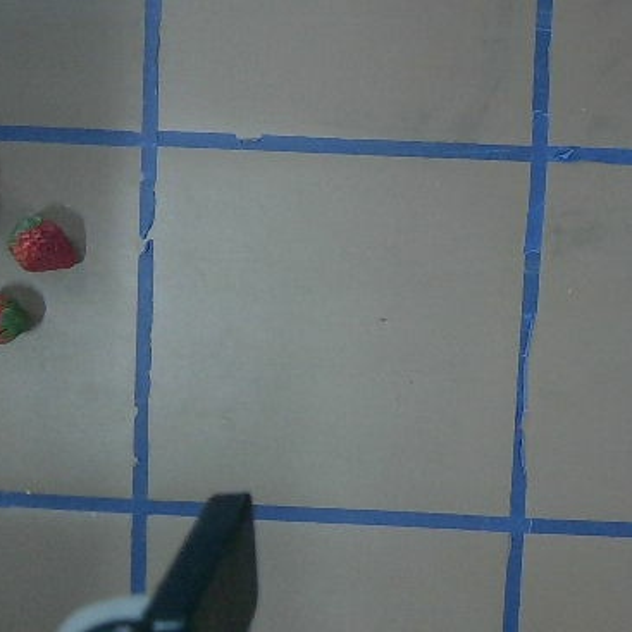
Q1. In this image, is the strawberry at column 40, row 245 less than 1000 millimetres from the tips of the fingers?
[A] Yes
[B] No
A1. A

